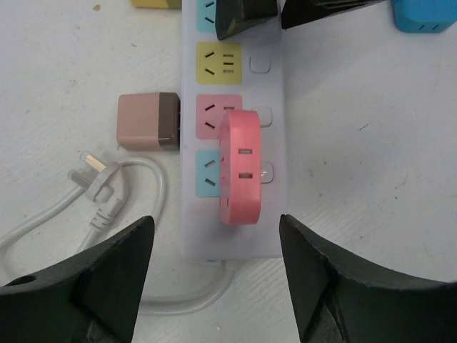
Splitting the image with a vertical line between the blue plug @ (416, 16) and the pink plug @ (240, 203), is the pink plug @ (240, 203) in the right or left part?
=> Left.
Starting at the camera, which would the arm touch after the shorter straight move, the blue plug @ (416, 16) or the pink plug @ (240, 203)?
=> The pink plug.
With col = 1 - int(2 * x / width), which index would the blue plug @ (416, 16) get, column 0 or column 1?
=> Column 0.
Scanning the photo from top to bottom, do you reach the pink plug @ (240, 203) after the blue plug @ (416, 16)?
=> Yes.
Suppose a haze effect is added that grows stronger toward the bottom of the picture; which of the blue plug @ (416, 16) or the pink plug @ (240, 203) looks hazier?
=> The pink plug.
